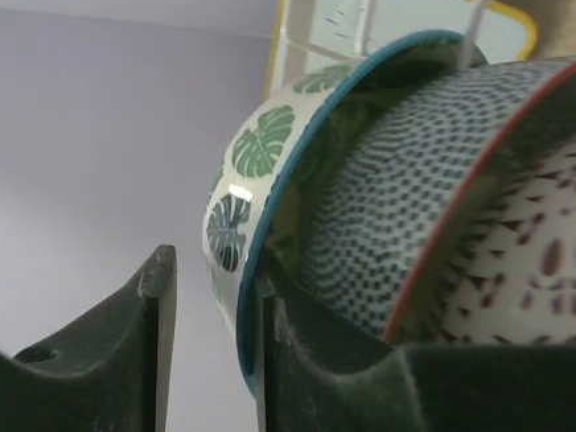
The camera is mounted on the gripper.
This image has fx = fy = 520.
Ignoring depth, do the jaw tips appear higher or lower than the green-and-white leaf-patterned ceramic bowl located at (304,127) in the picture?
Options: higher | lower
lower

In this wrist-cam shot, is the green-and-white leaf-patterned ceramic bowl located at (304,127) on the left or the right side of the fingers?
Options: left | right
right

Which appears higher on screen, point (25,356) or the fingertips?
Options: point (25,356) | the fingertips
the fingertips

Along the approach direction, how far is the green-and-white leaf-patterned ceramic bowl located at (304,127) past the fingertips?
0.7cm.

